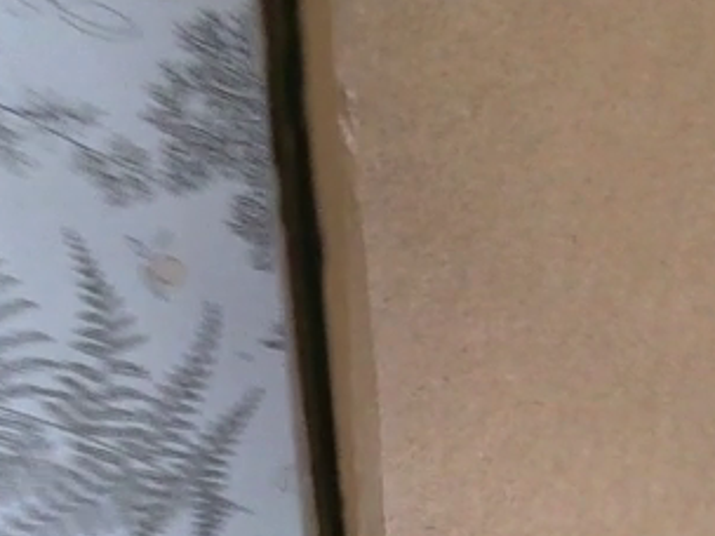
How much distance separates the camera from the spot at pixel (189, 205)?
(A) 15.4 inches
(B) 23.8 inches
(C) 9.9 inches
(C) 9.9 inches
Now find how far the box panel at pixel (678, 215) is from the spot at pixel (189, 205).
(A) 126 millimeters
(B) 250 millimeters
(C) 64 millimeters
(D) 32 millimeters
(A) 126 millimeters
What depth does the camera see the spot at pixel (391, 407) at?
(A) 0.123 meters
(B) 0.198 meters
(B) 0.198 meters
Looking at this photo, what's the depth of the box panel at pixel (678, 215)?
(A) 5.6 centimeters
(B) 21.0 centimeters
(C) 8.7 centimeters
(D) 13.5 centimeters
(B) 21.0 centimeters
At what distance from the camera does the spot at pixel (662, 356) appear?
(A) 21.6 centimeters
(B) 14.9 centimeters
(A) 21.6 centimeters
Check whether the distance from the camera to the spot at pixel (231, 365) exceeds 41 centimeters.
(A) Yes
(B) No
(B) No
